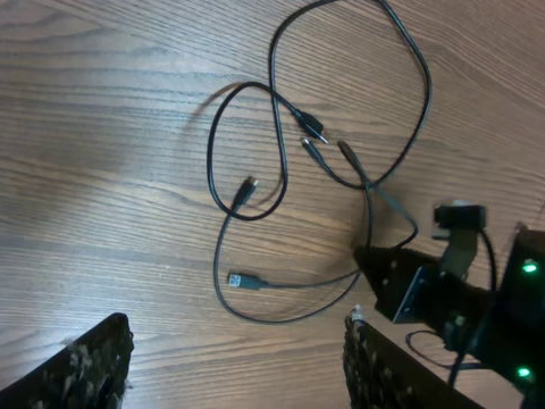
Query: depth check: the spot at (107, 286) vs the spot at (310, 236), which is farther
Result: The spot at (310, 236).
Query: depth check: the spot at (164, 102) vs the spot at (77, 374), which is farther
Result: The spot at (164, 102).
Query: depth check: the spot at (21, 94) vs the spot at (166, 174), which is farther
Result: The spot at (166, 174).
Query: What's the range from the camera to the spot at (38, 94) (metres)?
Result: 0.286 m.
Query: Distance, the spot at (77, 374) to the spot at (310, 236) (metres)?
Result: 0.381 m.
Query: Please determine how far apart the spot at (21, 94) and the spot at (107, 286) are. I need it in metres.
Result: 0.189 m.
